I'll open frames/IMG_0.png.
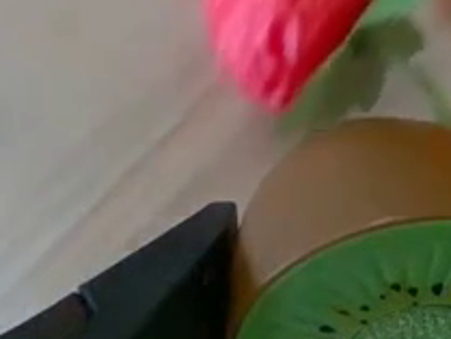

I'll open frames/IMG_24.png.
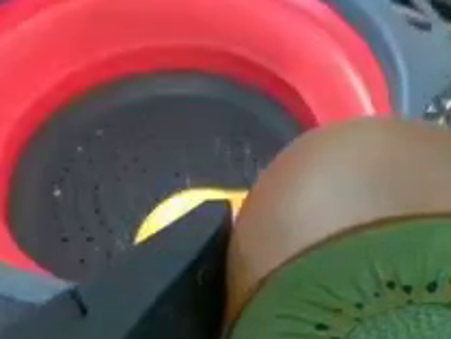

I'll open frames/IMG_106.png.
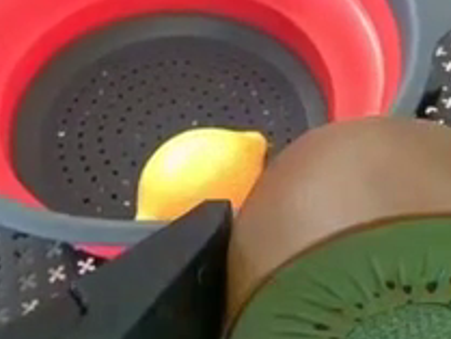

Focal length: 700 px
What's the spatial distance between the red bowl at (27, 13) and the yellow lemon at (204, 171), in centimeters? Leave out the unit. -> 11.5
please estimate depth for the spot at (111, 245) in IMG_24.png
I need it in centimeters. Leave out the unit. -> 30.4
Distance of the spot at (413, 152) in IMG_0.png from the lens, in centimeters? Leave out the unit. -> 8.9
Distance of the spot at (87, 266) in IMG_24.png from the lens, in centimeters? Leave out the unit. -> 29.6
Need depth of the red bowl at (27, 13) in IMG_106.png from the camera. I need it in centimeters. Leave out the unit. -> 31.4
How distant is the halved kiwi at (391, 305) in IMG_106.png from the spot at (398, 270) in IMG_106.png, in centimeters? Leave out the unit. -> 0.6
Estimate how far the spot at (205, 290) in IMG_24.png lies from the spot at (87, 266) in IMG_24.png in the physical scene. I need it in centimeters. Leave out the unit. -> 21.3
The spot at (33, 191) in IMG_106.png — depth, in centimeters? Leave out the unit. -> 29.1
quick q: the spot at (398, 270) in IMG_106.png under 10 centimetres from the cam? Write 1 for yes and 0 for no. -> 1
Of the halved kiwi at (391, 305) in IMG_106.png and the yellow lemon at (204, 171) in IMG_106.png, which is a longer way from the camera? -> yellow lemon
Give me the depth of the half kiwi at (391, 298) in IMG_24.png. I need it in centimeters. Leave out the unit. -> 8.5
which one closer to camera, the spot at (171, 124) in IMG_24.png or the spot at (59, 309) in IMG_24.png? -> spot at (59, 309) in IMG_24.png
